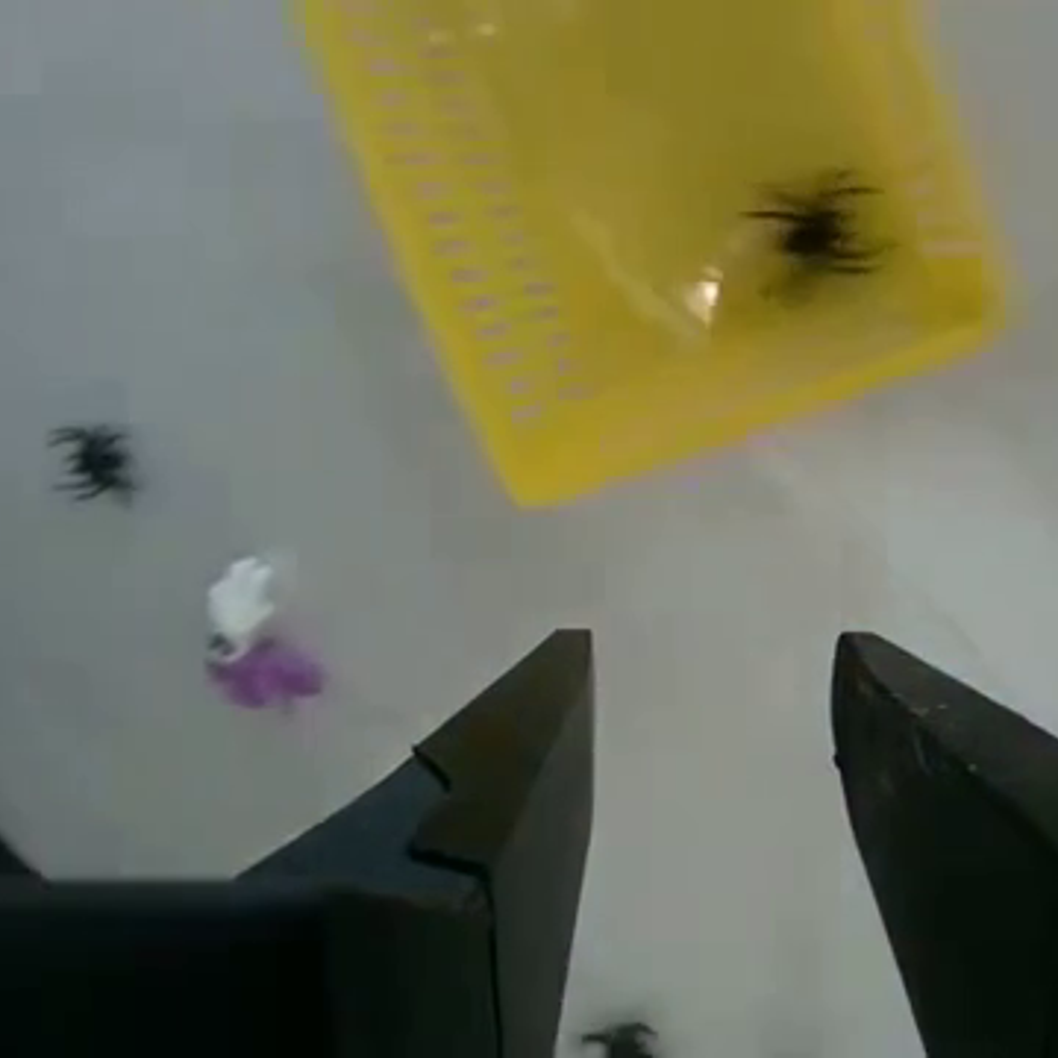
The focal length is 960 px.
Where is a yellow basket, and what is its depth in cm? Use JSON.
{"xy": [577, 133], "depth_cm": 24.2}
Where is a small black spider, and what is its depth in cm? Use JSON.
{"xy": [95, 442], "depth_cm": 30.8}
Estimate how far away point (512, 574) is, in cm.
28.4
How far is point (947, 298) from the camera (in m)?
0.20
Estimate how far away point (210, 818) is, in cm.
34.2
